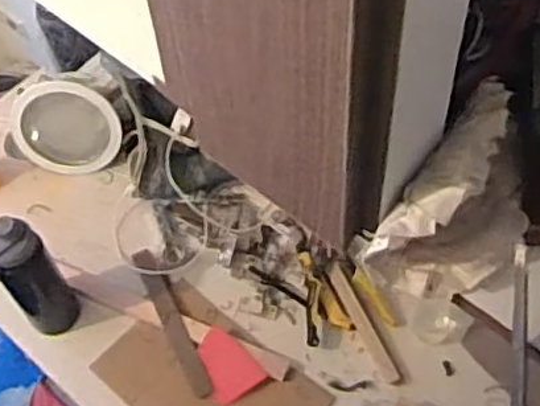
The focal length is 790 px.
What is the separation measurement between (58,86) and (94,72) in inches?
2.55

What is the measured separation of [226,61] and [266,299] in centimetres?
75.6

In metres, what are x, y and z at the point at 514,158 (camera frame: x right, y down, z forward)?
(0.195, -0.036, 0.624)

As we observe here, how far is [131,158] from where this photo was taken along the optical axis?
1.362 m

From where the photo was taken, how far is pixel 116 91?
136.5 centimetres

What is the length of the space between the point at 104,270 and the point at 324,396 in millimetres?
419

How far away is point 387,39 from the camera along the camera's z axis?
43.5 centimetres

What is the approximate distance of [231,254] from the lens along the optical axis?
50.92 inches

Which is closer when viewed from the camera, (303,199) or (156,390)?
(303,199)

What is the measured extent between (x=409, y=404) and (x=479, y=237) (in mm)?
602

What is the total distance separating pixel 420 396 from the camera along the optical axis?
1181 millimetres

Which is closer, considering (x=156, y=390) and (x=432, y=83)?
(x=432, y=83)

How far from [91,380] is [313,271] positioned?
1.241ft

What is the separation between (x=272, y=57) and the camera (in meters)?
0.500

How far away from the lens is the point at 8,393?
2152mm

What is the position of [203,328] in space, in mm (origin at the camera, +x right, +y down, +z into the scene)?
(-102, 194, 1224)

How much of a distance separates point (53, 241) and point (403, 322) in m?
0.619

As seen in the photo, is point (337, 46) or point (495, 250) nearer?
point (337, 46)

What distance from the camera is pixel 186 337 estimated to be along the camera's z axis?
1.224 meters

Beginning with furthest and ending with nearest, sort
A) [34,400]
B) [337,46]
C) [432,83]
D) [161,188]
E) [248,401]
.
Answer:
[34,400] → [161,188] → [248,401] → [432,83] → [337,46]

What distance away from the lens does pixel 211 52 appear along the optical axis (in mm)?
550

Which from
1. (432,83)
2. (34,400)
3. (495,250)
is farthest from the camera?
(34,400)

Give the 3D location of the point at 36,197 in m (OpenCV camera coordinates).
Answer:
(-0.420, -0.010, 1.425)
